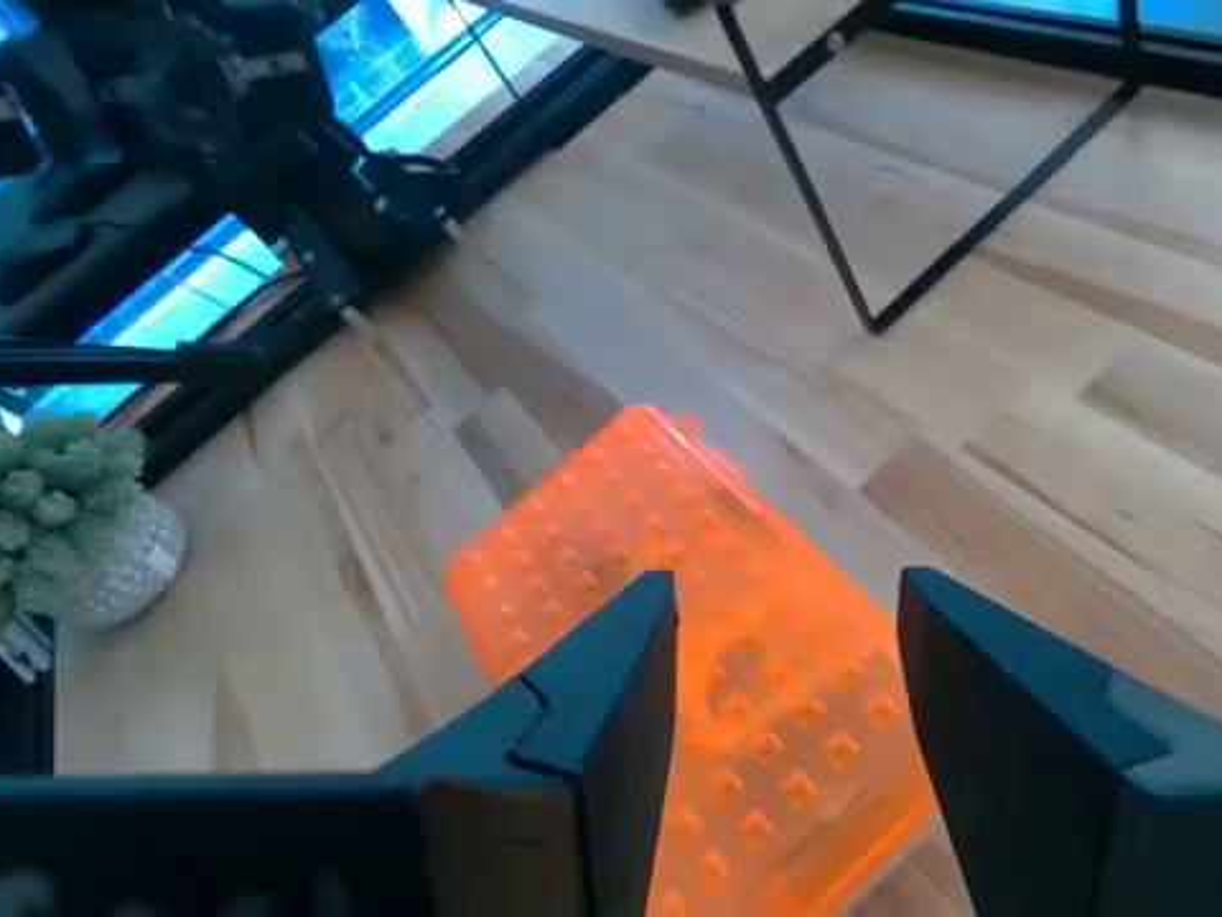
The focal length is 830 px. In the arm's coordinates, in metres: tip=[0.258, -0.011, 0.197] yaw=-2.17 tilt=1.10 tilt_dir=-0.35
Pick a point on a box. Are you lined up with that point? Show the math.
Box: at (706, 655)
Spot straight below the gripper: (1050, 903)
Gap right in the image ≈ -0.087 m
Gap up in the image ≈ 0.072 m
Image right, in the arm's axes = (cos(yaw), sin(yaw)) = (cos(-2.17), sin(-2.17)) = (-0.564, -0.826)
Image up, in the arm's axes = (-sin(yaw), cos(yaw)) = (0.826, -0.564)
Move = gap right × image right + gap up × image up = -0.087 × (-0.564, -0.826) + 0.072 × (0.826, -0.564) = (0.109, 0.031) m
New position = tip + move = (0.258, -0.011) + (0.109, 0.031) = (0.367, 0.020) m
Length of the move = √(0.109² + 0.031²) = 0.113 m
Lined up (within 0.02 m)? 0.113 ≥ 0.02, so no
